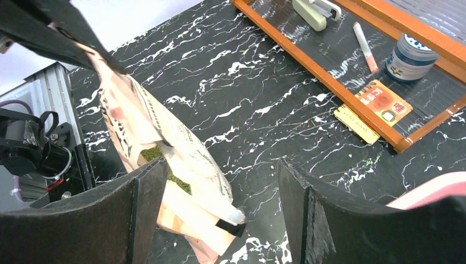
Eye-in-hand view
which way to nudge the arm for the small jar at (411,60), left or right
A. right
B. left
A.
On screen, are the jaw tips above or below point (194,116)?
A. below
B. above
A.
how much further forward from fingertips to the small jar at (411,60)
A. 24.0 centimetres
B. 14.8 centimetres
A.
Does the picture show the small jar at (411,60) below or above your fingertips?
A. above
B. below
A.
